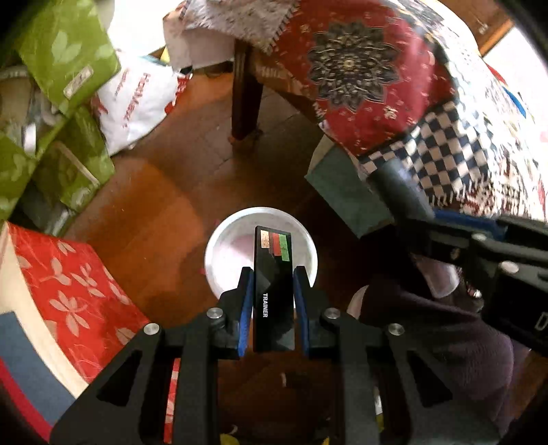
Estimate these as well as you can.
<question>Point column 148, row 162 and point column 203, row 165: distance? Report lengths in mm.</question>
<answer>174 millimeters</answer>
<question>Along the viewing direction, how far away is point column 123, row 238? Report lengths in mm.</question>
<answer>467 millimeters</answer>
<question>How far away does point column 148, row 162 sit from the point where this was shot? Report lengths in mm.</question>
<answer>524 millimeters</answer>
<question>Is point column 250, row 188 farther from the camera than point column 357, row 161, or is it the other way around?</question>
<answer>point column 250, row 188</answer>
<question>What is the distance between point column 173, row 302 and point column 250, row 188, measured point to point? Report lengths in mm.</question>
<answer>366 millimeters</answer>
